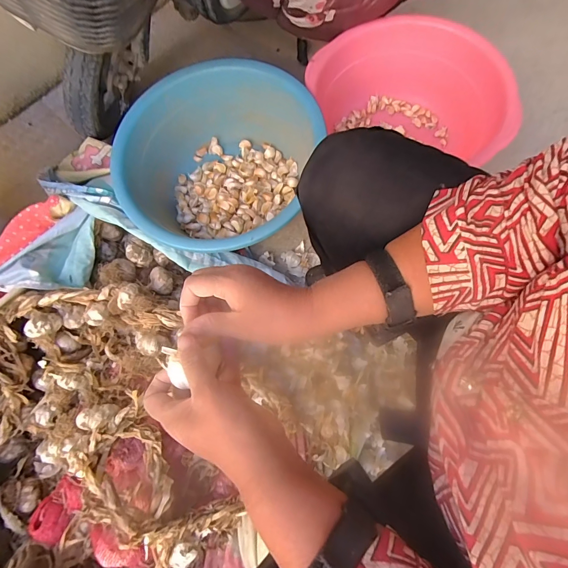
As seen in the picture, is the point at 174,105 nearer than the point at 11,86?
Yes

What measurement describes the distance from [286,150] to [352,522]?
2.477 ft

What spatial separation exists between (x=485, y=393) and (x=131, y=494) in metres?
0.58

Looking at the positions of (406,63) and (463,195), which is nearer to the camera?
(463,195)

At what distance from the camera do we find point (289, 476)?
0.24 meters

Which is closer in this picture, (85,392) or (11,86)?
(85,392)

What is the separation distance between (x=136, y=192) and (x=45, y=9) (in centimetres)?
32.2

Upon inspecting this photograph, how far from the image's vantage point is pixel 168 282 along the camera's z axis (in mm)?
689

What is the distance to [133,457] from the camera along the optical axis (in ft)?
1.86

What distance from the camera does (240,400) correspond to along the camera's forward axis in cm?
27.2

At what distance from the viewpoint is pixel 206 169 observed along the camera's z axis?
83.1 cm

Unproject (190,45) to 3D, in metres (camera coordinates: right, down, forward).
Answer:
(-0.257, -0.659, 0.946)

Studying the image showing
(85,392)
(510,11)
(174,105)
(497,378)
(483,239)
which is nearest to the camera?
(497,378)

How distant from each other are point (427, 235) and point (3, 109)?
1109 millimetres

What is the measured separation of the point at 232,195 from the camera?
764 millimetres

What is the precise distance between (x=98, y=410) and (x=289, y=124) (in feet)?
2.21

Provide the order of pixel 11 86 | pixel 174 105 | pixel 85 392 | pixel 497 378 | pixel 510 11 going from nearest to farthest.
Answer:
pixel 497 378 < pixel 85 392 < pixel 174 105 < pixel 11 86 < pixel 510 11

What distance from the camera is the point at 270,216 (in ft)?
2.47

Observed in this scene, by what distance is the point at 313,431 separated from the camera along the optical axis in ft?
2.13

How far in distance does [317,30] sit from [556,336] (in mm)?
799

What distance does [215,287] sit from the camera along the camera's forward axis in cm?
29.9

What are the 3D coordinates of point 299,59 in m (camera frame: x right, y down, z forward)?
(0.040, -0.596, 0.909)

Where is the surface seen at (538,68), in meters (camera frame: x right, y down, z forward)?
(0.655, -0.556, 0.884)
